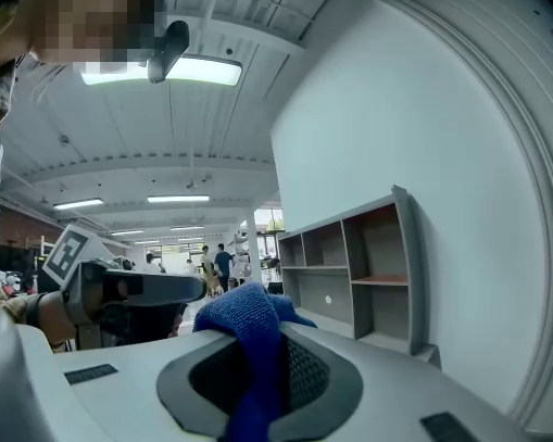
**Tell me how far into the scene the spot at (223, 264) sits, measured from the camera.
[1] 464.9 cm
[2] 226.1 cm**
1

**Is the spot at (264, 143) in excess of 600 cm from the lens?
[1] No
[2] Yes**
1

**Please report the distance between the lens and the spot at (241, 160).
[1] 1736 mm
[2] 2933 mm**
2

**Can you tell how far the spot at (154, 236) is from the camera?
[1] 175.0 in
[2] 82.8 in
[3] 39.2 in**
1

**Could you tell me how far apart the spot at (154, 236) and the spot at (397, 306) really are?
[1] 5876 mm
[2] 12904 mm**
1

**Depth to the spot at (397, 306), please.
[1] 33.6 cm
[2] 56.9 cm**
2

